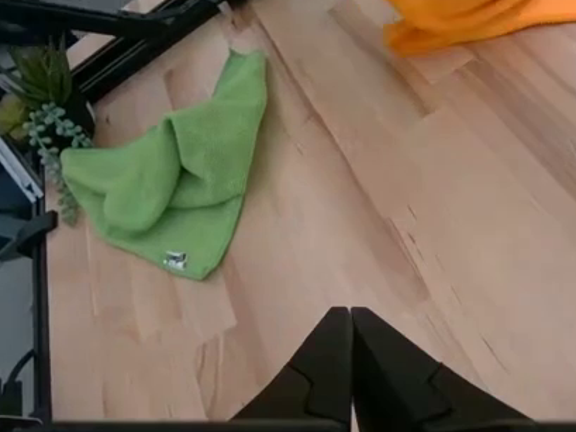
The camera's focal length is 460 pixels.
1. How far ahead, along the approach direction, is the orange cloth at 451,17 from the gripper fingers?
322 millimetres
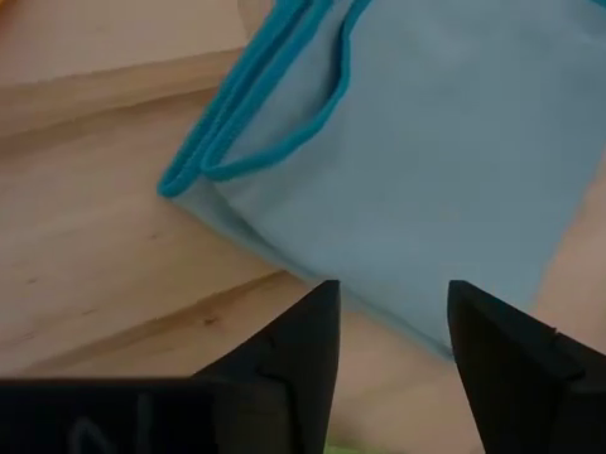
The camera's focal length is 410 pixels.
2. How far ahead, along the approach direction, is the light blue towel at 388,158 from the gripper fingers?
95 millimetres
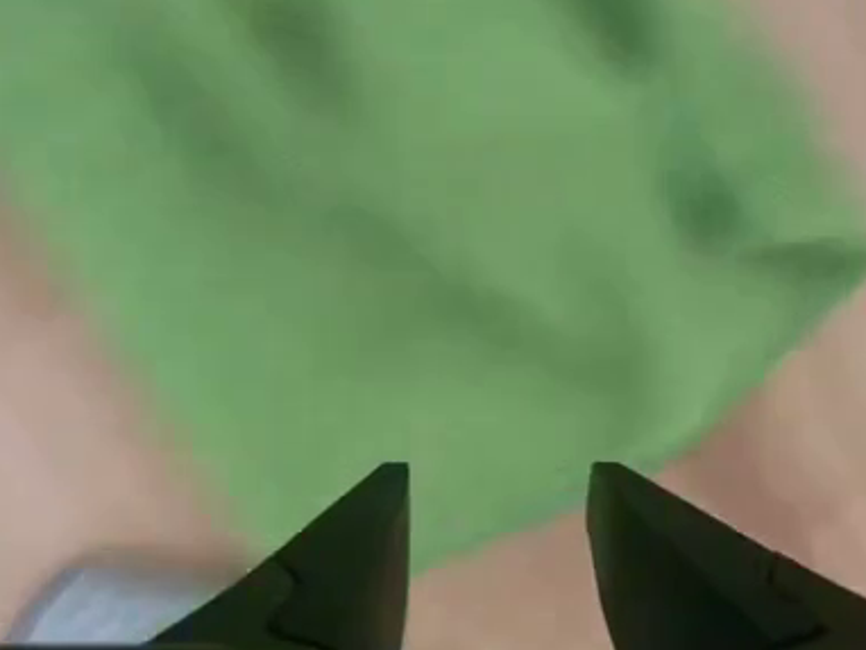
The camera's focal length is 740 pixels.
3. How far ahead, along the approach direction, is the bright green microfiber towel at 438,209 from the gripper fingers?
96 millimetres
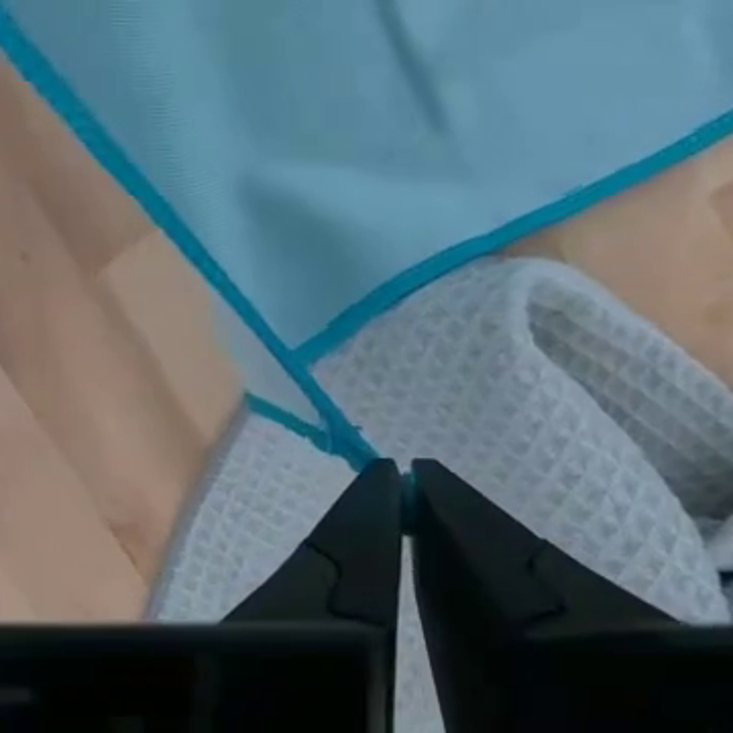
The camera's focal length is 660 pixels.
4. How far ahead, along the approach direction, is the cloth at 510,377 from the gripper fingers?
68 millimetres
